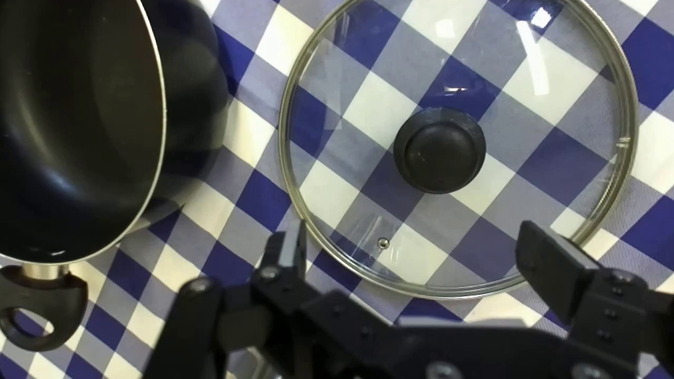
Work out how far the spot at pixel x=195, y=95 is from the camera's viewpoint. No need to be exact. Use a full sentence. From where the picture was taken, the spot at pixel x=195, y=95 is about 25 cm away.
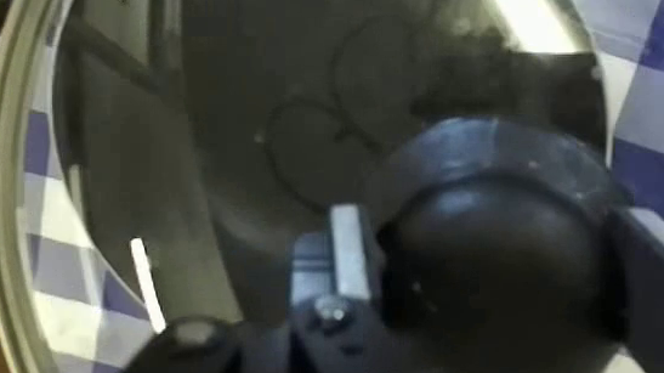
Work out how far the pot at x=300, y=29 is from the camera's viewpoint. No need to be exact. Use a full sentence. From where the picture was taken, the pot at x=300, y=29 is about 21 cm away.
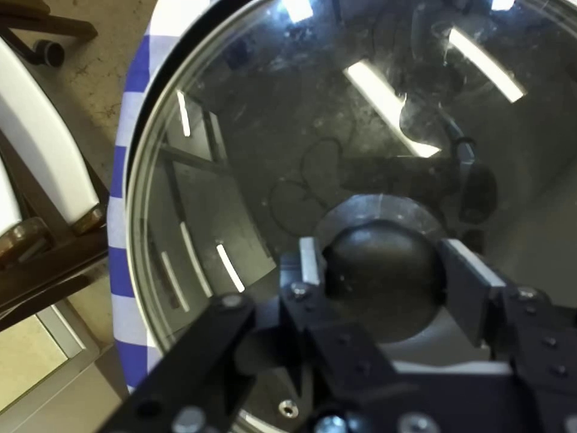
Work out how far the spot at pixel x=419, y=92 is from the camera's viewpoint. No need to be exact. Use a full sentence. From where the picture was taken, the spot at pixel x=419, y=92 is about 21 cm away.
